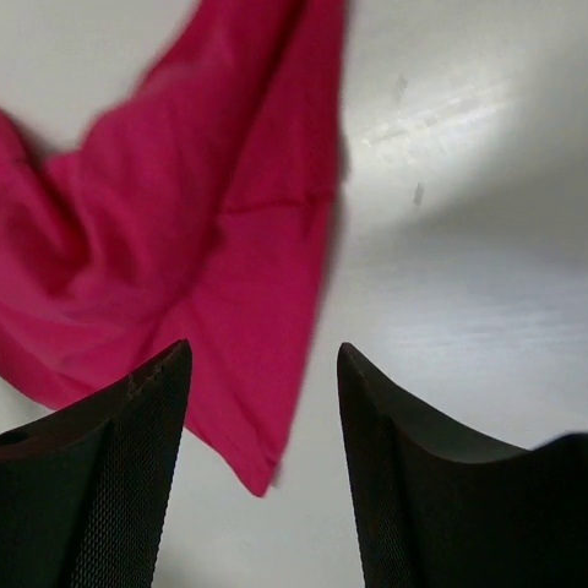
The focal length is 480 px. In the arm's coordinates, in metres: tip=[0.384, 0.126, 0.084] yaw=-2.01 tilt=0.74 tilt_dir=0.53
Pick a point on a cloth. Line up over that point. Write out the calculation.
Cloth: pixel (179, 227)
Going straight down, the gripper lands at: (369, 276)
Offset right in the image ≈ -0.082 m
Offset up in the image ≈ 0.011 m
Image right, in the arm's axes = (cos(yaw), sin(yaw)) = (cos(-2.01), sin(-2.01)) = (-0.425, -0.905)
Image up, in the arm's axes = (-sin(yaw), cos(yaw)) = (0.905, -0.425)
Move = offset right * image right + offset up * image up = -0.082 * (-0.425, -0.905) + 0.011 * (0.905, -0.425) = (0.045, 0.070) m
New position = tip + move = (0.384, 0.126) + (0.045, 0.070) = (0.429, 0.196) m
Distance to move = sqrt(0.045^2 + 0.070^2) = 0.083 m
Lined up before the move (within 0.02 m)? 0.083 >= 0.02, so no
